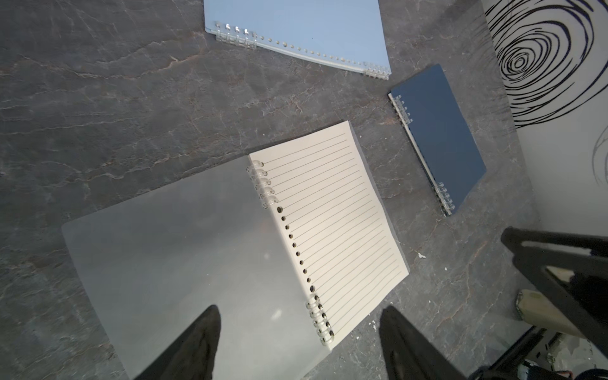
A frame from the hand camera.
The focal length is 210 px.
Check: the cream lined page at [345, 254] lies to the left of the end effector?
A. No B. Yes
A.
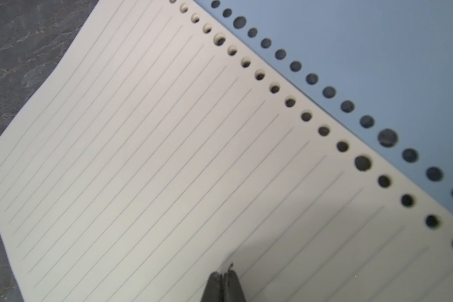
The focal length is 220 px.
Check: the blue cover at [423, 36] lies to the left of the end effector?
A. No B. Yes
A.
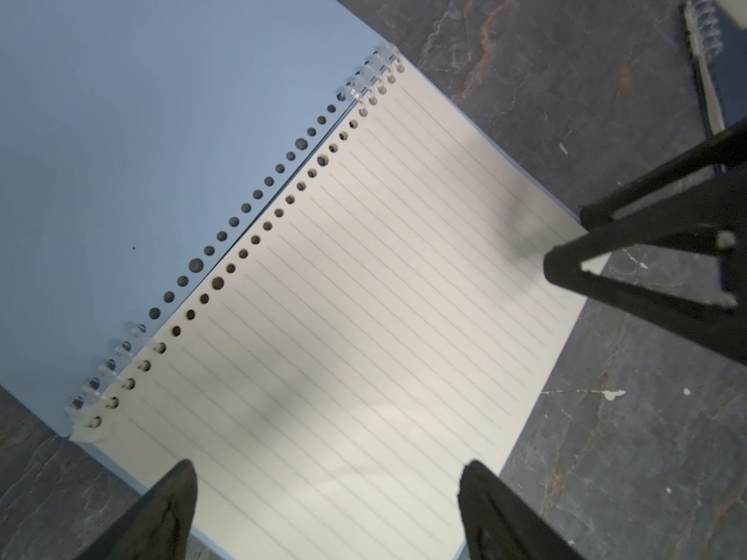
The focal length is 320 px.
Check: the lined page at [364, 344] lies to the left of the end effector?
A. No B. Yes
A.
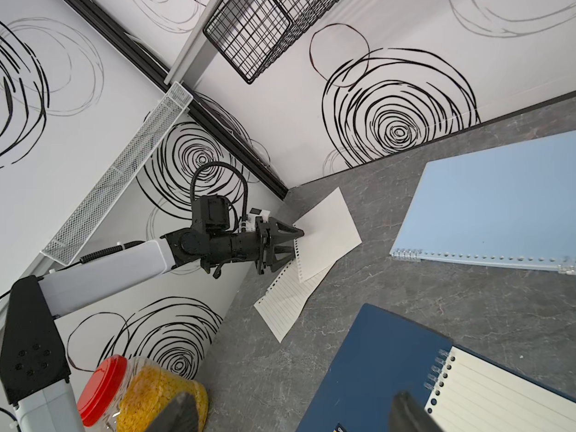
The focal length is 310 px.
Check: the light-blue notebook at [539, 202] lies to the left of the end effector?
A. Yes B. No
B.
